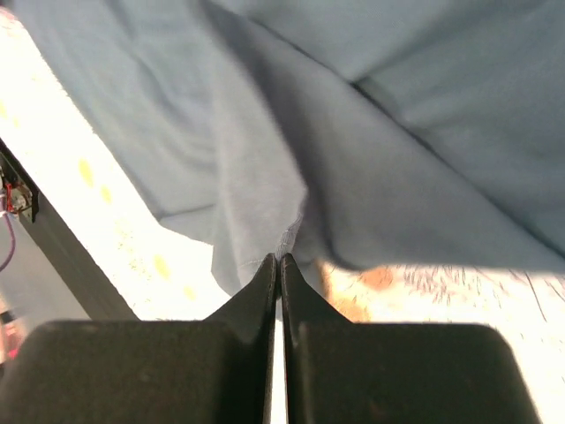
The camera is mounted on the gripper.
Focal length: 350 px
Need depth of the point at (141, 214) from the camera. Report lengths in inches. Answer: 13.6 inches
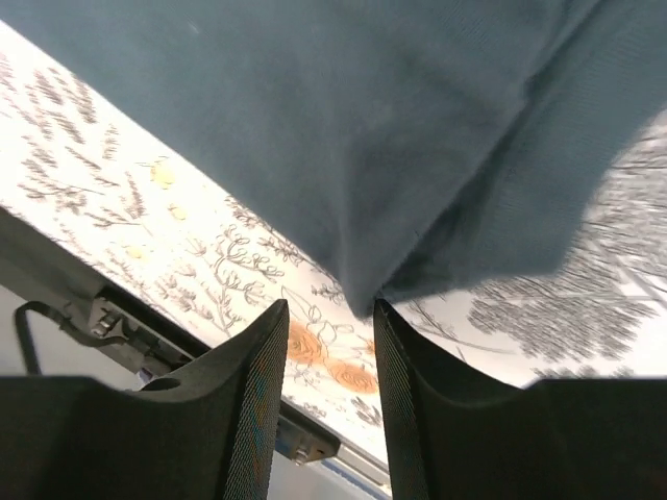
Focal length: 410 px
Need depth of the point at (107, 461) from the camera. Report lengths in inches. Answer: 1.5 inches
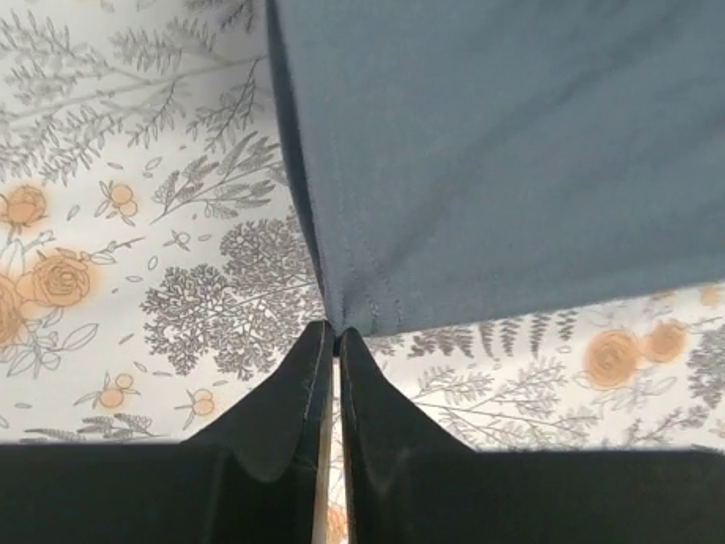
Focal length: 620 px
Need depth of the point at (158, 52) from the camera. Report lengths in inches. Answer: 11.4 inches
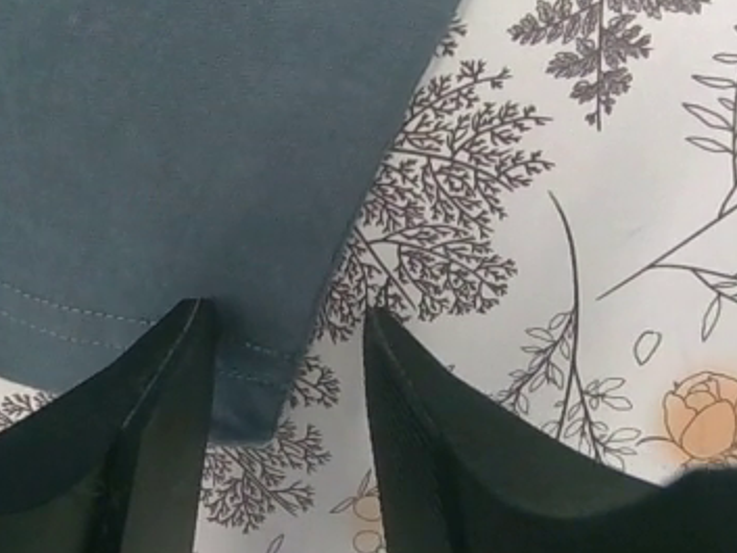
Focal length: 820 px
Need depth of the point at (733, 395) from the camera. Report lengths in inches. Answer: 6.3 inches
